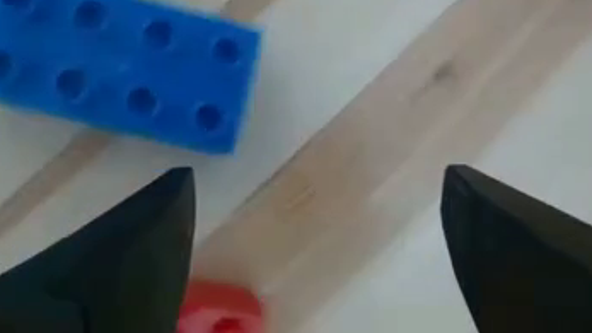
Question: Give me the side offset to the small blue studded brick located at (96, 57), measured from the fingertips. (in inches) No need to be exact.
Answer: 2 inches to the left

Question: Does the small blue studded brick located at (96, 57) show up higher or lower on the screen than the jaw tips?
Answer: Higher

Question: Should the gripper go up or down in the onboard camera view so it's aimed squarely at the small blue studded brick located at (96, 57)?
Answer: Up

